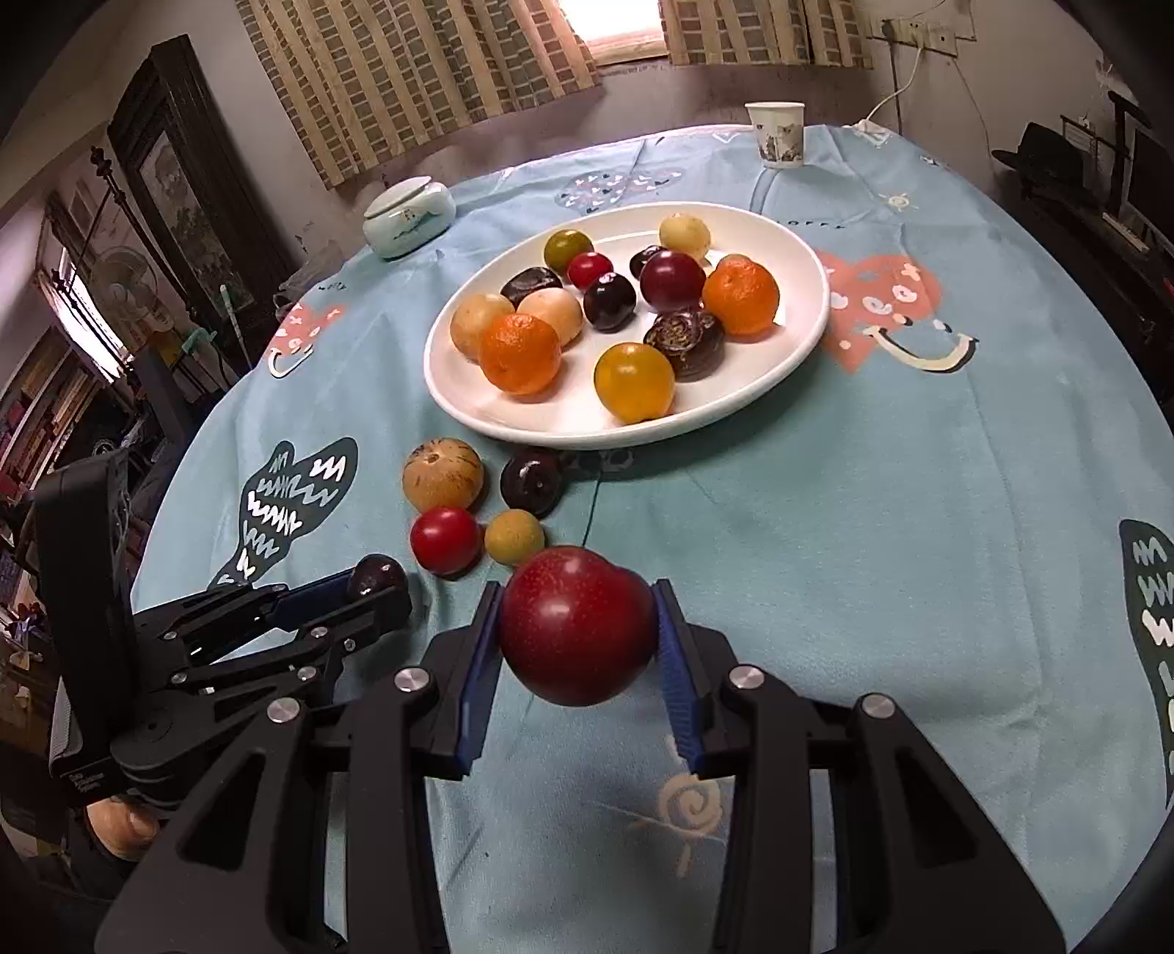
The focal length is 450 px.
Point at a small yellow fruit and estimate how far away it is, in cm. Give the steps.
Pixel: (515, 534)
Edge pixels: (489, 553), (537, 520)
Size in the image = √((537 − 489)² + (553 − 520)²) = 58 px
True size ≈ 2.6 cm
Distance from the camera = focal length × true size ÷ size in the image = 450 × 2.6 ÷ 58 = 20.2 cm
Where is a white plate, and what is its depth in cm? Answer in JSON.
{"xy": [564, 415], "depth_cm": 24.1}
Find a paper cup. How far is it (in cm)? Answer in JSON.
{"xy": [776, 124], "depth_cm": 35.5}
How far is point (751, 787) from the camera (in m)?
0.051
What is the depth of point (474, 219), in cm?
53.0
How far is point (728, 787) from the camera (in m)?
0.122
